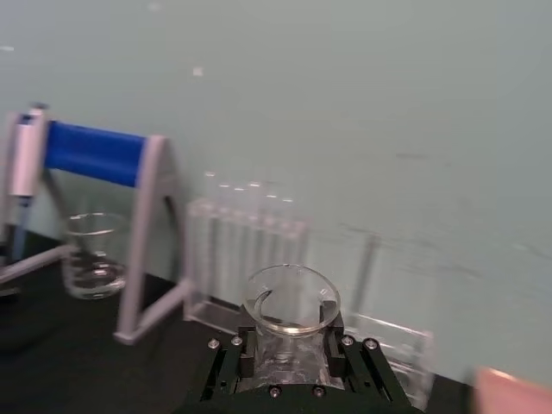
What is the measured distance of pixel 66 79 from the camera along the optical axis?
0.587 m

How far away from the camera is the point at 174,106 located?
51.5 cm

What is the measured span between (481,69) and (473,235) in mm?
183

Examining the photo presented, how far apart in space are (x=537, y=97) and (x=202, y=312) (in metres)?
0.503

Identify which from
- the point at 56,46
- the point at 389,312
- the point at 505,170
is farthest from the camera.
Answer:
the point at 56,46

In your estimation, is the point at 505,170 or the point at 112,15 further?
the point at 112,15

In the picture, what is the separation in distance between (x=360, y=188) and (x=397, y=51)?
16.3 cm

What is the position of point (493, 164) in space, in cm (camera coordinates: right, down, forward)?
(24.1, -4.7, 36.9)

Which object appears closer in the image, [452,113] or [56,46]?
[452,113]

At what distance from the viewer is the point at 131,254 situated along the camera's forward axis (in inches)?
17.35

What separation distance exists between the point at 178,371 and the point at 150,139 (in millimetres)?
294

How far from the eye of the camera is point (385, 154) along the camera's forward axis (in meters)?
0.411

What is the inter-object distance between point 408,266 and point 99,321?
0.438 m

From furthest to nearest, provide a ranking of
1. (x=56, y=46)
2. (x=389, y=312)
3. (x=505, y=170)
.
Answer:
(x=56, y=46) → (x=389, y=312) → (x=505, y=170)

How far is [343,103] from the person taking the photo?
41.4 centimetres

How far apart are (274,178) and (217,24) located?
221 millimetres

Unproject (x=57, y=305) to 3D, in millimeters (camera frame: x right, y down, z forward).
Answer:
(-329, 150, 512)

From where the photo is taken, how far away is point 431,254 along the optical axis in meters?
0.421

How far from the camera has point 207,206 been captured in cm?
46.7

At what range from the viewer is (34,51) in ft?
1.969

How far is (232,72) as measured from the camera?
46.2 cm

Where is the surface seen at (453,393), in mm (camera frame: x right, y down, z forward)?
(228, 237, 427)

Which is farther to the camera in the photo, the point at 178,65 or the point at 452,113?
the point at 178,65
